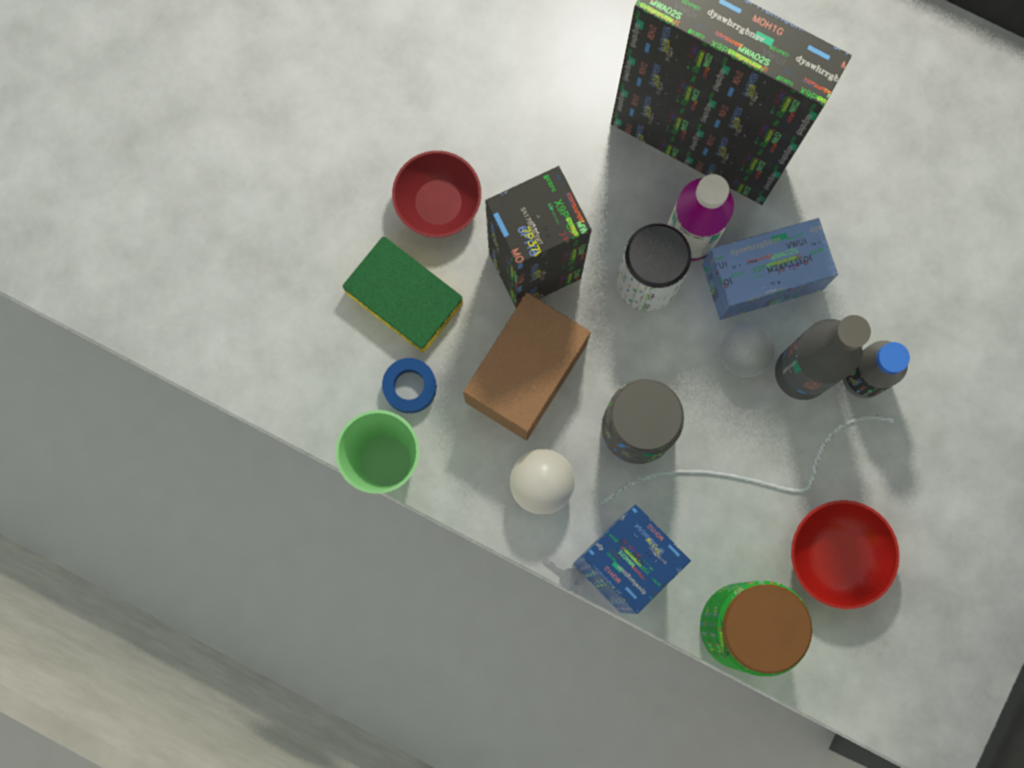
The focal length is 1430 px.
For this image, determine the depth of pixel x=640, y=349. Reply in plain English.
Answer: Around 5.0 ft.
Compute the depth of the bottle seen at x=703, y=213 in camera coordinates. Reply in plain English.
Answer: 4.6 ft from the camera.
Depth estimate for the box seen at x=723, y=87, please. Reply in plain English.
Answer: 4.3 ft.
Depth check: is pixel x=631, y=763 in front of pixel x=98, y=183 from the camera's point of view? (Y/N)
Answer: N.
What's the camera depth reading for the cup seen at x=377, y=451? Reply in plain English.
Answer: Roughly 4.9 ft.
